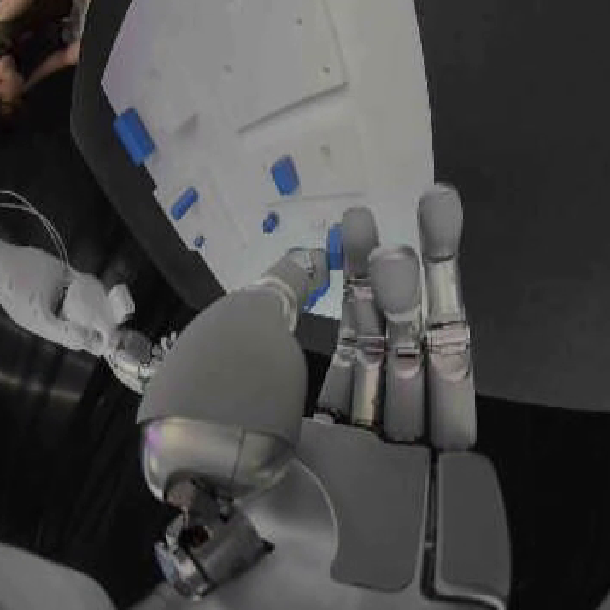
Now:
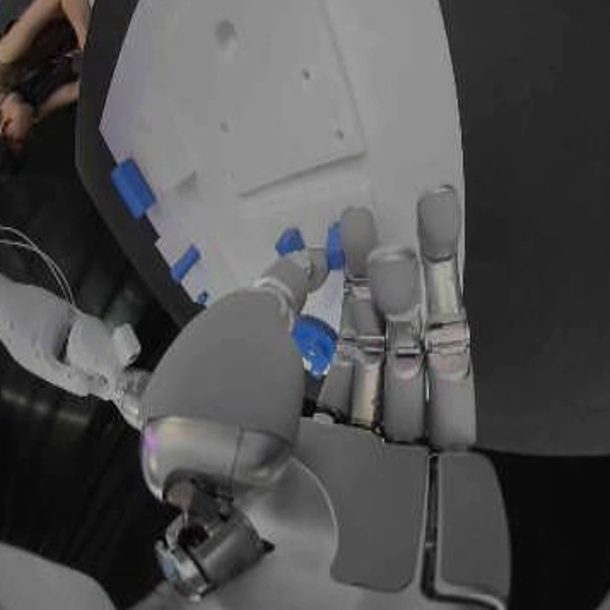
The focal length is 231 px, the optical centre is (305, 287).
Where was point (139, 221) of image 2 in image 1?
[138, 170]
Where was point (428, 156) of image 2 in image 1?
[400, 89]
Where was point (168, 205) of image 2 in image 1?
[167, 151]
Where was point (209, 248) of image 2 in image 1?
[206, 189]
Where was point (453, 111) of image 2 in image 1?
[420, 51]
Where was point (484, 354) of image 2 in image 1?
[461, 284]
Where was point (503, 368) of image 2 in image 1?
[479, 299]
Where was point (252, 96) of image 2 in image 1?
[253, 41]
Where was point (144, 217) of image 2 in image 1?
[142, 167]
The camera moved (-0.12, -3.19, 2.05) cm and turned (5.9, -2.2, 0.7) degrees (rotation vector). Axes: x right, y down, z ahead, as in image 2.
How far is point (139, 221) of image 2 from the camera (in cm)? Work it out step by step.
Match in image 1: (138, 170)
Lens distortion: too large to triangulate
Depth by eye ≈ 34.6 cm
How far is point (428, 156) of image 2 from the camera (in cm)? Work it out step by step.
Match in image 1: (400, 89)
Lens distortion: too large to triangulate
Depth by eye ≈ 10.1 cm
